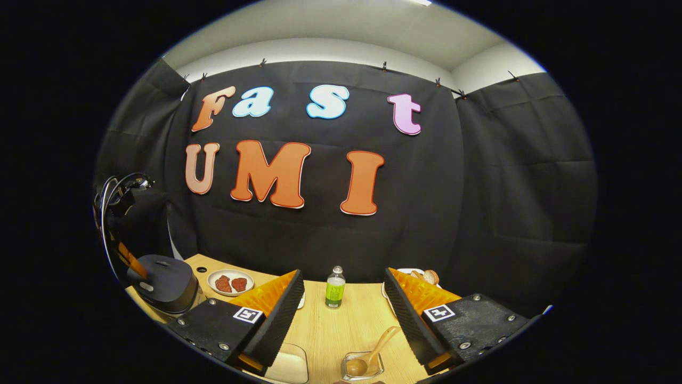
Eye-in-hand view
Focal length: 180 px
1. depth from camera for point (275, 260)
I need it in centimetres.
I'd estimate 69.8 centimetres.
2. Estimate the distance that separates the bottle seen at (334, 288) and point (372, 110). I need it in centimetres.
Just about 86.2 centimetres.
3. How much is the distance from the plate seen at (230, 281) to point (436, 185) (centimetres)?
Looks like 104.7 centimetres.
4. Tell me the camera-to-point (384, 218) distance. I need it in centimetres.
73.1 centimetres from the camera.
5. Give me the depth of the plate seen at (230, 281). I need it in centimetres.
48.7 centimetres from the camera.
